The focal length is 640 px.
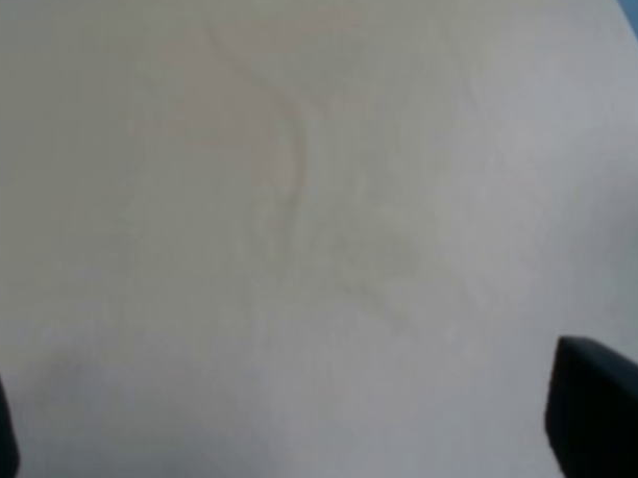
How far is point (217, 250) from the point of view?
437 mm

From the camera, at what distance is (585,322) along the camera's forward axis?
0.397 m

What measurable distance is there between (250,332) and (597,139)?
0.286 metres

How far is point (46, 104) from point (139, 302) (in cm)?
19.9

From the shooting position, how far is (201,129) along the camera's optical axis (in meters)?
0.492

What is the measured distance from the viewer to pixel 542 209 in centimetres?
44.0

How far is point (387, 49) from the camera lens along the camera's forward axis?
52.4 cm

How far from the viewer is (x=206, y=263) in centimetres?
43.2

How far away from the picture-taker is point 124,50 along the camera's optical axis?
0.538 m

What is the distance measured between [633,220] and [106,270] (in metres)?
0.355

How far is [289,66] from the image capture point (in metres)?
0.520

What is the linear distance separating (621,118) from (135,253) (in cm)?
36.4

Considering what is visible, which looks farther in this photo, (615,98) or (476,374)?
(615,98)

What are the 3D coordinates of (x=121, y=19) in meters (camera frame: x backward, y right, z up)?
(-0.557, -0.169, 0.188)

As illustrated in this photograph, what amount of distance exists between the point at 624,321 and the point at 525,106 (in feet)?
0.586

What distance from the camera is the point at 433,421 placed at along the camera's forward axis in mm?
371

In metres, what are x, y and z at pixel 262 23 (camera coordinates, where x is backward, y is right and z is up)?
(-0.547, -0.048, 0.182)

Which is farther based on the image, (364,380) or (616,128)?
(616,128)

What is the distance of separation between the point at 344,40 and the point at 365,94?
62mm

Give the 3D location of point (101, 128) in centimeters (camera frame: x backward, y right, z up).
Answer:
(-49.7, -16.7, 8.5)

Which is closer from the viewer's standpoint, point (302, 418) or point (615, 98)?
point (302, 418)
